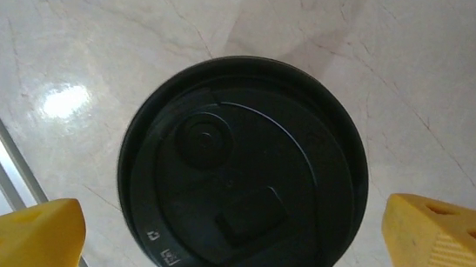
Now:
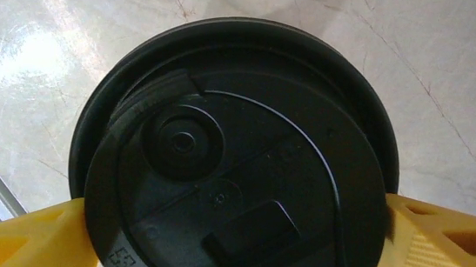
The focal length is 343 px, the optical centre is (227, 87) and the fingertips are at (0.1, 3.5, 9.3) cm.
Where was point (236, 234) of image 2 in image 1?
[243, 215]
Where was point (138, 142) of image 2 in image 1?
[173, 139]
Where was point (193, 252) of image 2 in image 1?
[207, 227]
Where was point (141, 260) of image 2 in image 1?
[168, 232]
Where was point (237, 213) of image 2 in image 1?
[242, 195]
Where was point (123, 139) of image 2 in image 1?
[162, 135]
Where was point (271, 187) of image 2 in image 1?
[267, 176]
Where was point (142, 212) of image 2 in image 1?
[171, 193]
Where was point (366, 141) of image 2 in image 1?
[337, 145]
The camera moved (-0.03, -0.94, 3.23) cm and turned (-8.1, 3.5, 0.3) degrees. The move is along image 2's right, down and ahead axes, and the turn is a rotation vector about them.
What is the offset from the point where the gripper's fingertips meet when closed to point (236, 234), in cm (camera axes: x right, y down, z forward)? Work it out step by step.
Same point in image 1: (243, 215)
Lens distortion: small
Without the rotation = (243, 215) rotated by (8.1, -3.5, -0.3) degrees = (222, 162)
Parallax in y = 162 - 234 = -72 px
Pixels from centre = 162 - 87 = 75 px
Depth = (focal length * move down - pixels from centre * move ahead) / parallax = (343 * (-0.94) - 75 * 3.23) / (-72) = (-322.42 - 242.25) / (-72) = -564.67 / (-72) = 7.8 cm
Right of the camera = (x - centre x) * depth / focal length = (236 - 227) * 7.8 / 343 = 0.2 cm
Down from the camera = (y - centre y) * depth / focal length = (234 - 87) * 7.8 / 343 = 3.3 cm
From the fingertips = (right, down, depth) - fingertips = (0.2, 3.3, 7.8) - (0.1, 3.5, 9.3) = (0.1, -0.2, -1.5) cm
Between the fingers? yes
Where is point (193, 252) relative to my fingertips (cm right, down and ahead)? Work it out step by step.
Same point in image 1: (207, 227)
Lens distortion: small
Without the rotation = (207, 227) rotated by (8.1, -3.5, -0.3) degrees = (188, 174)
Parallax in y = 174 - 252 = -78 px
Pixels from centre = 174 - 87 = 87 px
Depth = (focal length * move down - pixels from centre * move ahead) / parallax = (343 * (-0.94) - 87 * 3.23) / (-78) = (-322.42 - 281.01) / (-78) = -603.43 / (-78) = 7.7 cm
Right of the camera = (x - centre x) * depth / focal length = (193 - 227) * 7.7 / 343 = -0.8 cm
Down from the camera = (y - centre y) * depth / focal length = (252 - 87) * 7.7 / 343 = 3.7 cm
From the fingertips = (right, down, depth) - fingertips = (-0.8, 3.7, 7.7) - (0.1, 3.5, 9.3) = (-0.9, 0.2, -1.6) cm
Between the fingers? yes
